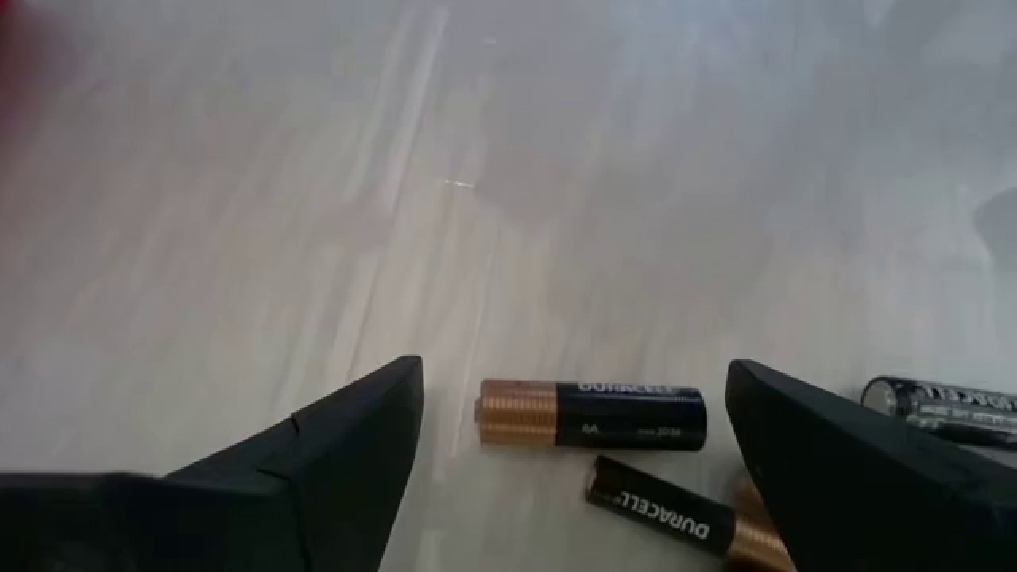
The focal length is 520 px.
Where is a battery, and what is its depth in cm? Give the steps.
Position in the image: (537, 413)
Edges: (476, 411), (706, 419)
Apparent size = √((706 − 476)² + (419 − 411)²) = 230 px
Real size ≈ 5.1 cm
Depth = focal length × real size ÷ apparent size = 520 × 5.1 ÷ 230 = 11.5 cm
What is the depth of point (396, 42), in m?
0.16
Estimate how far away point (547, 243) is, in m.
0.14
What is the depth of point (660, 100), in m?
0.16
